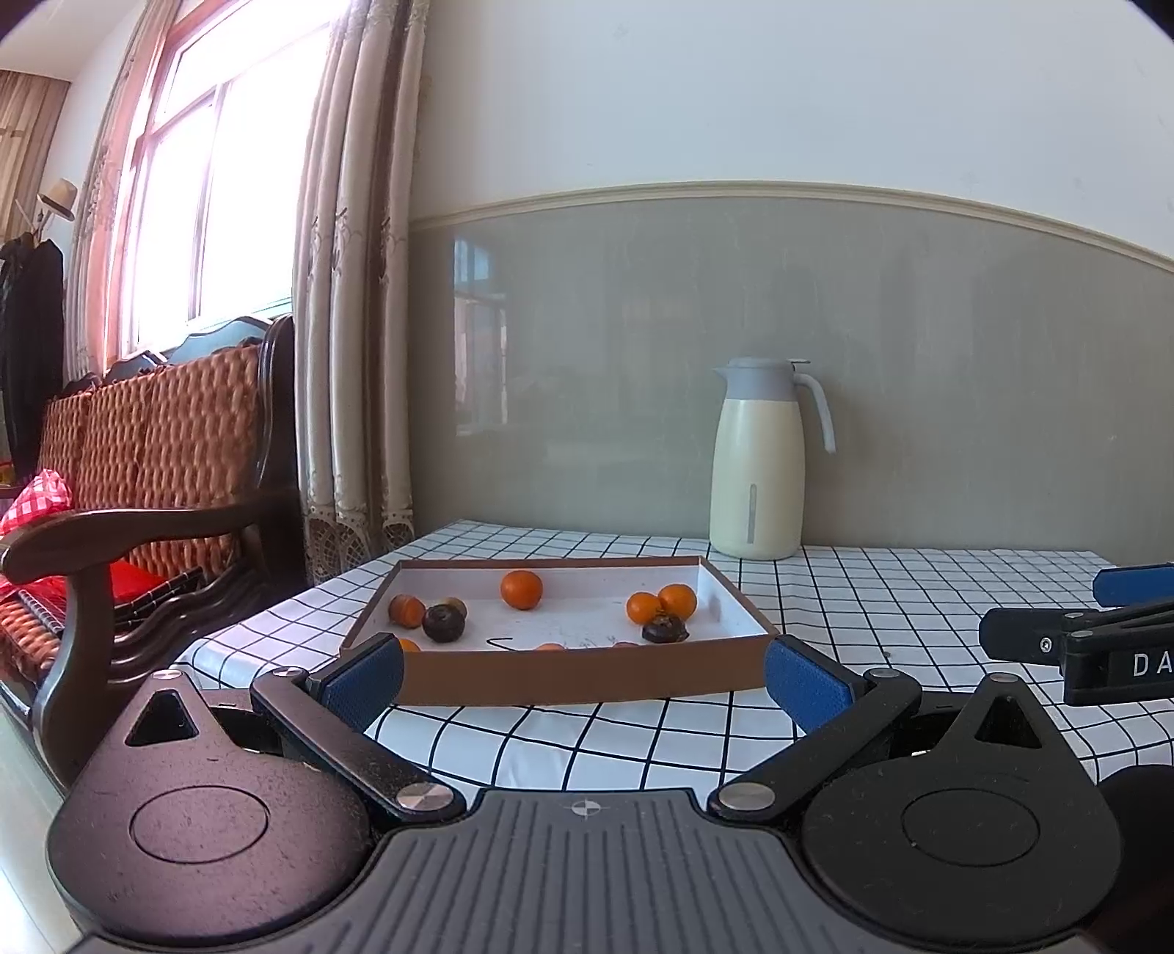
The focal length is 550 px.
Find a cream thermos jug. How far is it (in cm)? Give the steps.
Pixel: (756, 498)
Opposite edges: (770, 559), (776, 359)
Size in the image = sqrt((776 - 770)^2 + (559 - 359)^2) = 200 px
Actual size: about 27.1 cm
Depth = focal length * actual size / size in the image = 550 * 27.1 / 200 = 74.5 cm
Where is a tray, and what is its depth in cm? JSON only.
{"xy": [491, 667], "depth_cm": 37.9}
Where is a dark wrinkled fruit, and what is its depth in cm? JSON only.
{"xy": [666, 627], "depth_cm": 47.8}
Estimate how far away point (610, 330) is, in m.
0.847
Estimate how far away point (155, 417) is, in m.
1.014
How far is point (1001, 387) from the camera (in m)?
0.684
